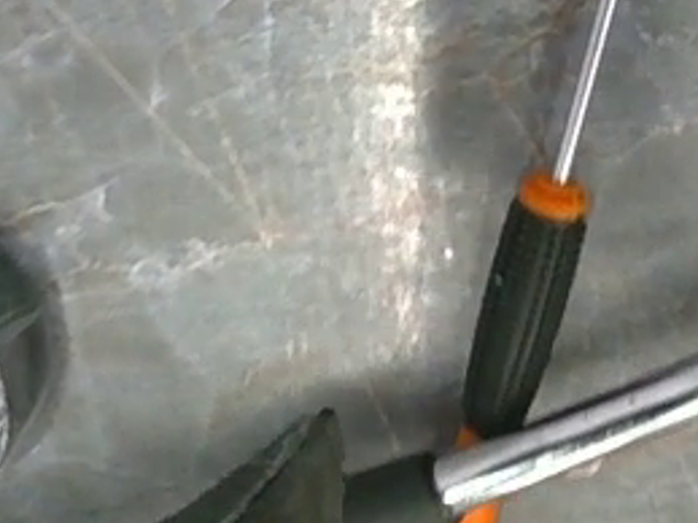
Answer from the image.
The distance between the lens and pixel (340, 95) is 7 in.
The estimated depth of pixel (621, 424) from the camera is 7 in.
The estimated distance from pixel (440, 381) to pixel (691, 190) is 2 in.
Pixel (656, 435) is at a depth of 7 in.
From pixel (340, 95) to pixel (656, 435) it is 3 in.
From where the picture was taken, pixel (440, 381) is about 8 in away.
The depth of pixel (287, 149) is 8 in.
